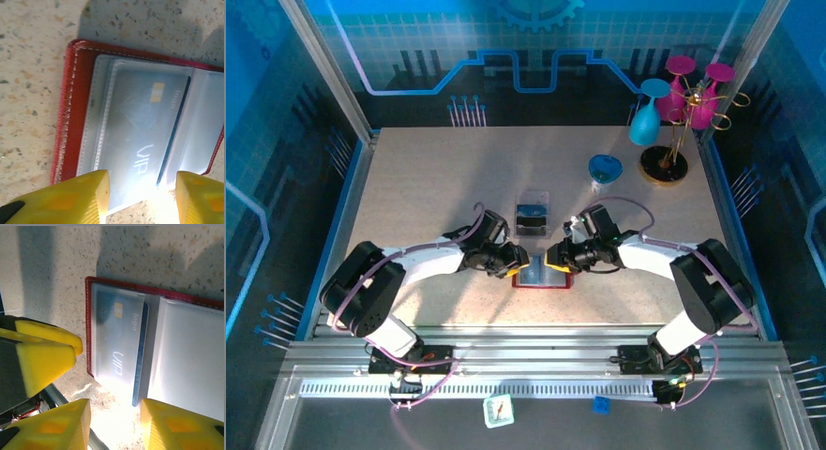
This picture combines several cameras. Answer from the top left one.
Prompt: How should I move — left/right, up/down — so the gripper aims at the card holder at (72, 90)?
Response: 0.029m left, 0.040m up

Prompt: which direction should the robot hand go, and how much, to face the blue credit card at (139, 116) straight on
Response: 0.002m left, 0.018m up

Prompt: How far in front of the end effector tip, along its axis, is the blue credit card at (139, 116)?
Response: roughly 0.028m

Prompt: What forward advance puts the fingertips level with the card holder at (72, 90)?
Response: roughly 0.009m

